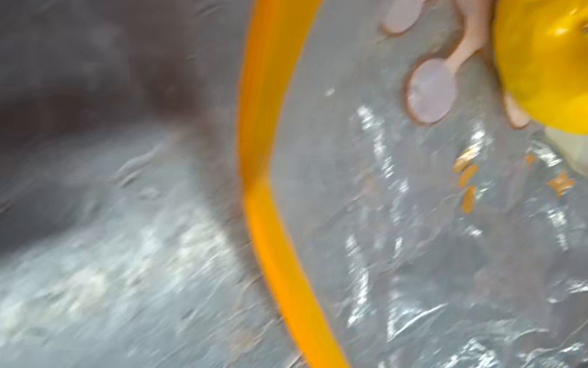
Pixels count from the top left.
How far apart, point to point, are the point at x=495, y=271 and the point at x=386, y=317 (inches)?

Somewhere around 3.0 in.

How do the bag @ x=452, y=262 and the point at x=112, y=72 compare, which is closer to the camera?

It looks like the point at x=112, y=72 is nearer.

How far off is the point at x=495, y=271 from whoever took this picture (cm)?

Depth: 24.8 cm.

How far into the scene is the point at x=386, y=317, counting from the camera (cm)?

21.2 cm.

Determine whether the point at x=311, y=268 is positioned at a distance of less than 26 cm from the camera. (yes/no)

yes

